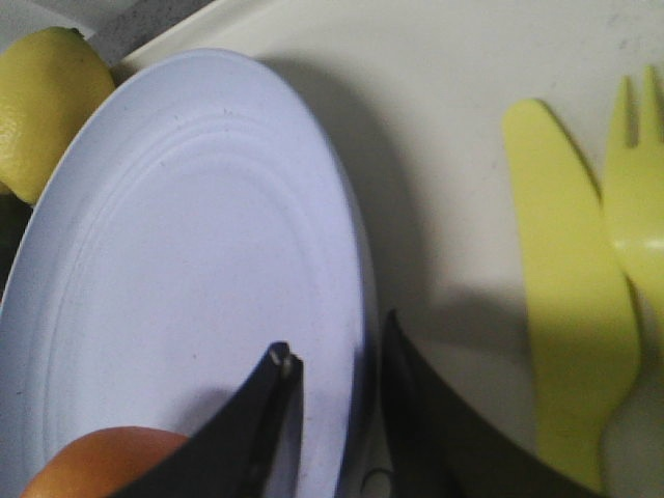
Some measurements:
How far forward must the end effector still travel before its fingertips come level with the orange located at (x=105, y=459)? about 0.5 cm
Do the fingers need to come up or go down in the wrist cam's view to aim at the orange located at (x=105, y=459)? down
How far sideways must you move the gripper to be aligned with the orange located at (x=105, y=459)? 6.0 cm left
